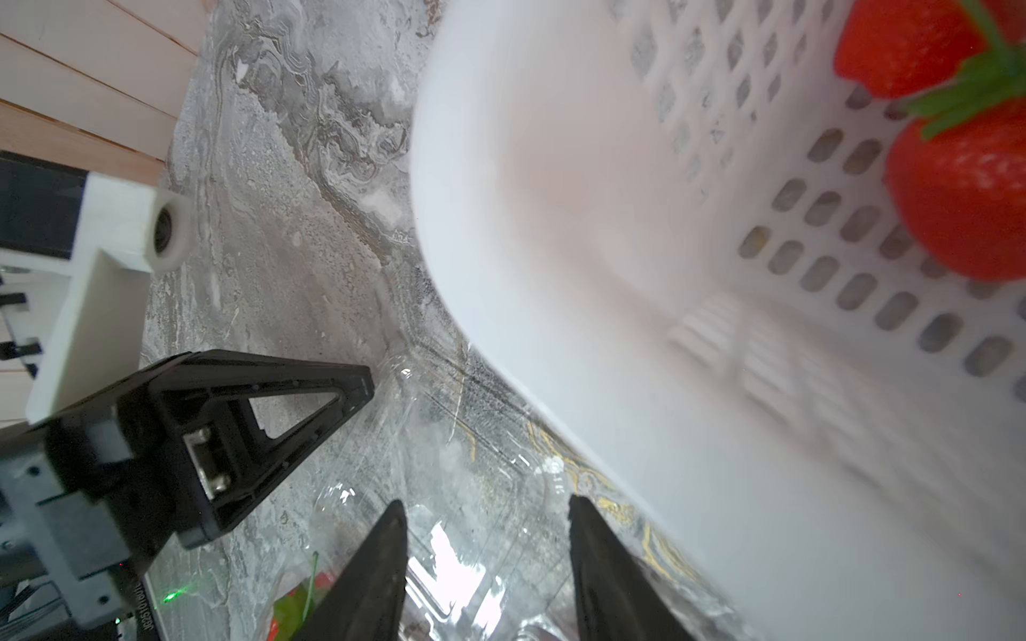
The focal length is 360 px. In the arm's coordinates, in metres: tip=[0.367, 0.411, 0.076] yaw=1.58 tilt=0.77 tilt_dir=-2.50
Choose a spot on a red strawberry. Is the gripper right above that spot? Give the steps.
Red strawberry: at (906, 41)
Where the gripper would land: (494, 520)
Offset right in the image: about 0.100 m
Offset up in the image: about 0.115 m
Image right, in the arm's axes = (cos(yaw), sin(yaw)) = (cos(1.58), sin(1.58)) = (-0.009, 1.000)
Image up, in the arm's axes = (-sin(yaw), cos(yaw)) = (-1.000, -0.009)
Move = offset right * image right + offset up * image up = 0.100 * (-0.009, 1.000) + 0.115 * (-1.000, -0.009) = (-0.116, 0.099) m
Target = tip + move = (0.367, 0.411) + (-0.116, 0.099) = (0.251, 0.510) m
Distance to move = sqrt((-0.116)^2 + 0.099^2) = 0.153 m
Lined up (within 0.02 m)? 0.153 >= 0.02, so no
